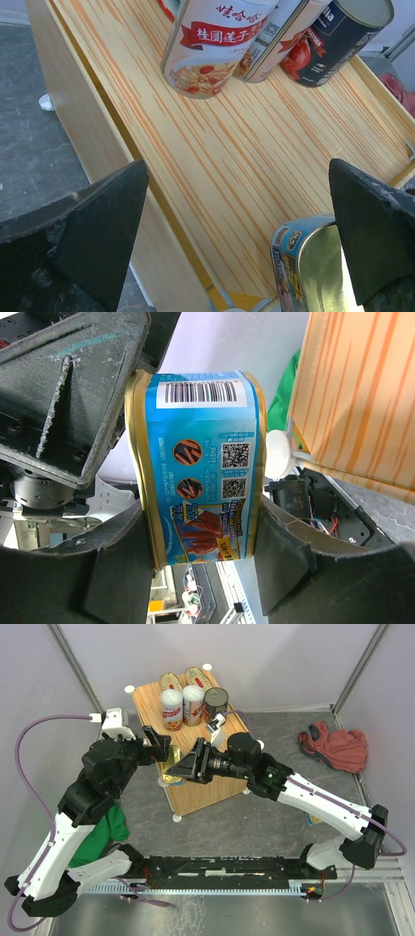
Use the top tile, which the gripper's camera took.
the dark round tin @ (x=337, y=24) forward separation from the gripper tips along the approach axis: 6.8 inches.
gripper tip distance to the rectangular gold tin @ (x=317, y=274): 2.3 inches.
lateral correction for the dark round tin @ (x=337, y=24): Right by 3.6 inches.
